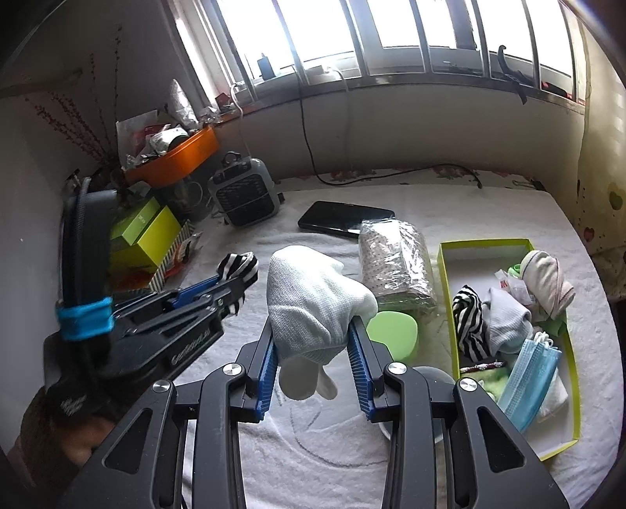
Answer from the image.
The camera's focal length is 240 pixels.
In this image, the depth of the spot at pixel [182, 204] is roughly 576 mm.
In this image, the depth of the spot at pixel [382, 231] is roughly 276 mm.
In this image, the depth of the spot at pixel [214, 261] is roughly 440 mm.
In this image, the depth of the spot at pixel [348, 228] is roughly 386 mm.
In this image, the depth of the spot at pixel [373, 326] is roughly 209 mm.
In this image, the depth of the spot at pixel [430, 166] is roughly 469 mm.
